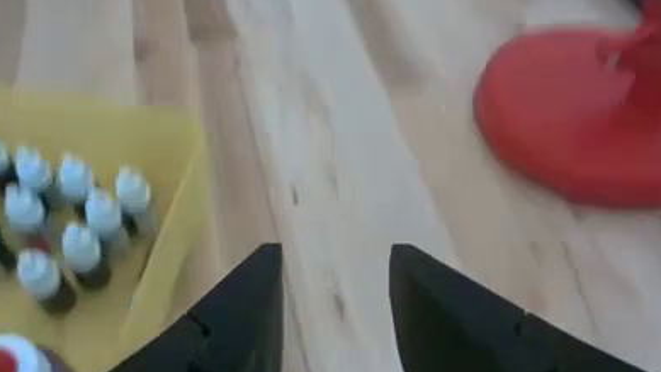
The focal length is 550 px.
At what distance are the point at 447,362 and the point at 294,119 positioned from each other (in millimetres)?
310

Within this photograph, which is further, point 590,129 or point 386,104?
point 386,104

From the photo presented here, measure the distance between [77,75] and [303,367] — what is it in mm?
272

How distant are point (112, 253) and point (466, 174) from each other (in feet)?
0.721

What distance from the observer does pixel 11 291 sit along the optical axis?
0.294 metres

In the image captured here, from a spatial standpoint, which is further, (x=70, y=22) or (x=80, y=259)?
(x=70, y=22)

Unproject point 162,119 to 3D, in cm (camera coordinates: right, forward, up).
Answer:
(-9.1, 29.2, 3.6)

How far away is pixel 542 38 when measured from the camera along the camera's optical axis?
1.314ft

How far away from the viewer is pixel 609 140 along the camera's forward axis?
34.5 centimetres

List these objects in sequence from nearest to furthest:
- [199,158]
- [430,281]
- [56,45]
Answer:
[430,281] → [199,158] → [56,45]

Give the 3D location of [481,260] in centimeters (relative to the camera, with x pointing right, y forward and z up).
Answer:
(8.5, 32.3, -4.2)

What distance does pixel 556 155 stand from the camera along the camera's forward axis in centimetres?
34.0

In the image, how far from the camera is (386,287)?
30.9 cm

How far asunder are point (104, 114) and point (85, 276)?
89 mm

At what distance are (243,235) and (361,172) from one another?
86mm

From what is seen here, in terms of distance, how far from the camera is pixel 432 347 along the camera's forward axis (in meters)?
0.085

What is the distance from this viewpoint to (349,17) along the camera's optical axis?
44.7 cm

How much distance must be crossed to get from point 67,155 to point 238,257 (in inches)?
4.83

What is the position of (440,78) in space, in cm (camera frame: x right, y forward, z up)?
(7.9, 40.9, 7.8)

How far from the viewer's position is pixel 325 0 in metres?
0.460

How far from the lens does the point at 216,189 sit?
0.342m

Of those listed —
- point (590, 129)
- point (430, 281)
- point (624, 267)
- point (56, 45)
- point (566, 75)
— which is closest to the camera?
point (430, 281)

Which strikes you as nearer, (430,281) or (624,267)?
(430,281)
